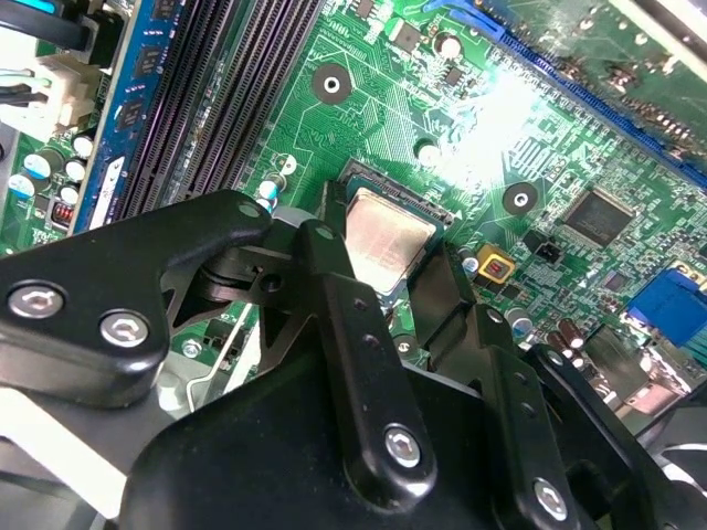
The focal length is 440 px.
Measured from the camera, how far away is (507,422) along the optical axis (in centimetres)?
8.1

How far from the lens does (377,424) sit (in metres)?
0.065

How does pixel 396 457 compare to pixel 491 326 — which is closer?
pixel 396 457

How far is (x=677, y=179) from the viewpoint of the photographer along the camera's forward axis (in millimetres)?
151

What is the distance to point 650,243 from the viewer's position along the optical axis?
162mm

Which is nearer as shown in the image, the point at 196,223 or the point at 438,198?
the point at 196,223

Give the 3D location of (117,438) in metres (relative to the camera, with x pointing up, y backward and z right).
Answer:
(-0.025, -0.060, -0.033)

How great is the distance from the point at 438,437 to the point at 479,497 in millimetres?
11

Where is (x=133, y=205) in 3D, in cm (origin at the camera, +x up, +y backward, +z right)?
(1.9, -14.7, -7.4)

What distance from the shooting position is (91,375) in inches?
2.33

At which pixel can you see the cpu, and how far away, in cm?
(387,239), 15.3 cm

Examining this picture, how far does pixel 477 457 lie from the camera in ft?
0.254

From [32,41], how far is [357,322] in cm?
13.1

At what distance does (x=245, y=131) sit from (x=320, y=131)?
24 mm

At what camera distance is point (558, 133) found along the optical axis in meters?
0.143

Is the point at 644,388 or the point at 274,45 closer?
the point at 274,45

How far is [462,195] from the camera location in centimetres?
15.3

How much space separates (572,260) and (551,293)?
0.052ft
